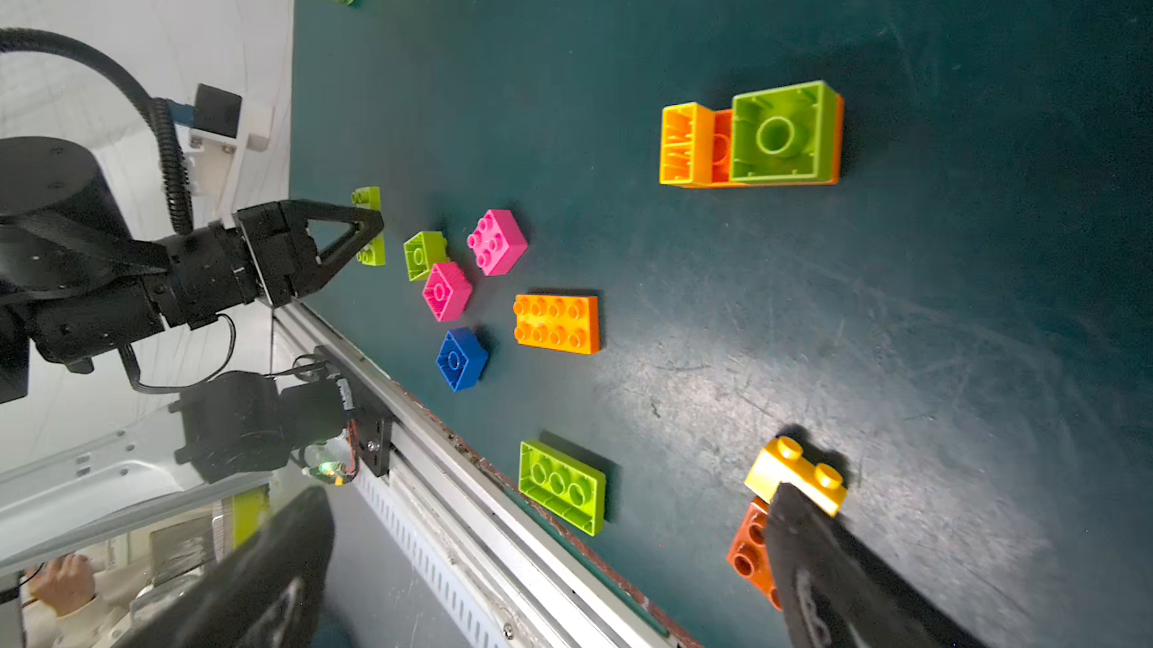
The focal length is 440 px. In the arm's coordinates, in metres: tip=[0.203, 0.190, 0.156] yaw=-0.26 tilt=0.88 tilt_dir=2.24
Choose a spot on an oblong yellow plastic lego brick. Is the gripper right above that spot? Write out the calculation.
Oblong yellow plastic lego brick: pixel (782, 465)
Where the gripper would land: (774, 385)
Error right in the picture ≈ 0.006 m
Error up in the picture ≈ -0.028 m
Picture right, in the arm's axes = (cos(yaw), sin(yaw)) = (cos(-0.26), sin(-0.26)) = (0.966, -0.257)
Picture up, in the arm's axes = (-sin(yaw), cos(yaw)) = (0.257, 0.966)
Move = error right × picture right + error up × picture up = 0.006 × (0.966, -0.257) + (-0.028) × (0.257, 0.966) = (-0.001, -0.029) m
Goal = tip + move = (0.203, 0.190) + (-0.001, -0.029) = (0.202, 0.161) m
Distance to move = √((-0.001)² + (-0.029)²) = 0.029 m
Lined up (within 0.02 m)? 0.029 ≥ 0.02, so no
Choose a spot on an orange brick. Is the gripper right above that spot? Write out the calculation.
Orange brick: pixel (558, 323)
Where the gripper would land: (774, 385)
Error right in the picture ≈ -0.123 m
Error up in the picture ≈ 0.017 m
Picture right, in the arm's axes = (cos(yaw), sin(yaw)) = (cos(-0.26), sin(-0.26)) = (0.966, -0.257)
Picture up, in the arm's axes = (-sin(yaw), cos(yaw)) = (0.257, 0.966)
Move = error right × picture right + error up × picture up = -0.123 × (0.966, -0.257) + 0.017 × (0.257, 0.966) = (-0.114, 0.048) m
Goal = tip + move = (0.203, 0.190) + (-0.114, 0.048) = (0.089, 0.238) m
Distance to move = √((-0.114)² + 0.048²) = 0.124 m
Lined up (within 0.02 m)? 0.124 ≥ 0.02, so no
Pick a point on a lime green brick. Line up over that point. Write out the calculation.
Lime green brick: pixel (426, 245)
Where the gripper would land: (774, 385)
Error right in the picture ≈ -0.259 m
Error up in the picture ≈ 0.066 m
Picture right, in the arm's axes = (cos(yaw), sin(yaw)) = (cos(-0.26), sin(-0.26)) = (0.966, -0.257)
Picture up, in the arm's axes = (-sin(yaw), cos(yaw)) = (0.257, 0.966)
Move = error right × picture right + error up × picture up = -0.259 × (0.966, -0.257) + 0.066 × (0.257, 0.966) = (-0.233, 0.130) m
Goal = tip + move = (0.203, 0.190) + (-0.233, 0.130) = (-0.030, 0.320) m
Distance to move = √((-0.233)² + 0.130²) = 0.267 m
Already lined up (within 0.02 m)? 0.267 ≥ 0.02, so no
